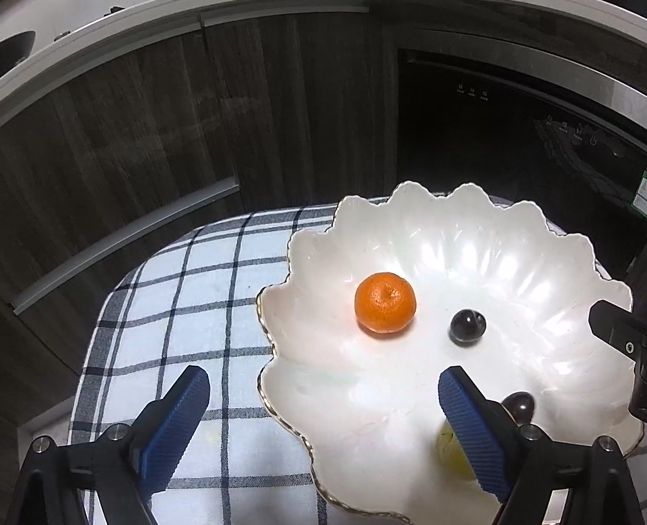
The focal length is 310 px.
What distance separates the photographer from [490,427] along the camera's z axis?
2.64 inches

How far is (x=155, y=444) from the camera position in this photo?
6.2 cm

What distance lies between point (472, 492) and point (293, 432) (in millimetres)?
116

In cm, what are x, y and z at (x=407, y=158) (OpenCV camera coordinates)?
(20.8, -26.3, 72.1)

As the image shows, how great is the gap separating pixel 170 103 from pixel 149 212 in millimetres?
214

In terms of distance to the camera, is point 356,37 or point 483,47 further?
point 356,37

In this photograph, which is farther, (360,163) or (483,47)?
(360,163)

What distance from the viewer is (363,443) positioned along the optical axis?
16.2cm

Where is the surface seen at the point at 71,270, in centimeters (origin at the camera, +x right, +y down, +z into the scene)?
(-50.4, 0.4, 46.4)

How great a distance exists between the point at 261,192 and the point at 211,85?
10.35 inches

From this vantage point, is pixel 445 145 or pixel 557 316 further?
pixel 445 145

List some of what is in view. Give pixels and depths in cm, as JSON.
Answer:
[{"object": "white scalloped bowl", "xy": [542, 264], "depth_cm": 23.1}, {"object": "yellow-green fruit", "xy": [453, 451], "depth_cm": 13.6}, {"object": "cloth", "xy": [187, 305], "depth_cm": 27.7}, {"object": "orange mandarin", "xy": [385, 302], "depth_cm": 21.4}]

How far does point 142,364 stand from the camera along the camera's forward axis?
0.746ft

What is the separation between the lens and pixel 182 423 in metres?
0.079

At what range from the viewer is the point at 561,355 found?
18.8cm

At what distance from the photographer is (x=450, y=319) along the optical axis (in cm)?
23.7

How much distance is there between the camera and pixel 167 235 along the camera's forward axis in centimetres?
56.9

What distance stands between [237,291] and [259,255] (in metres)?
0.053
